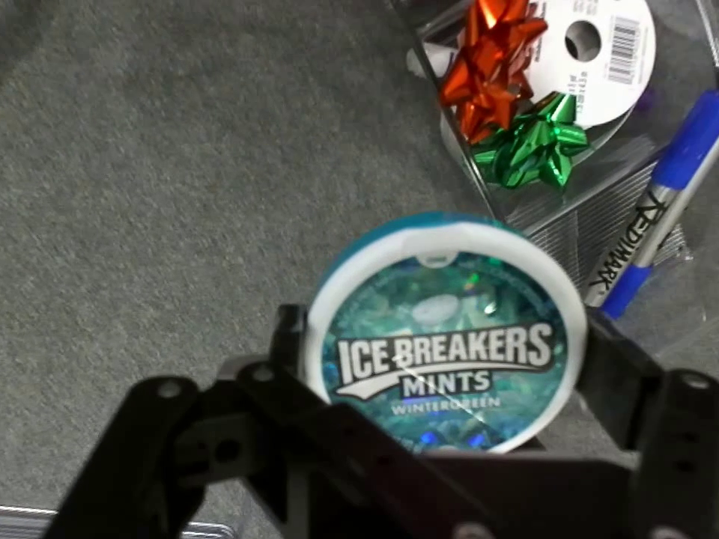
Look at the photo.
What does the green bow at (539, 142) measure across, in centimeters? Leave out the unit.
5.1

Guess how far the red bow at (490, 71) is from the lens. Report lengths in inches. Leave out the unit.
9.4

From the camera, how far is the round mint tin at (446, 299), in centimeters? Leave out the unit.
14.7

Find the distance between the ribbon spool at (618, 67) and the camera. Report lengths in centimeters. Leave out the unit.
27.6

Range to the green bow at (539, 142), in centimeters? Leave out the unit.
26.3

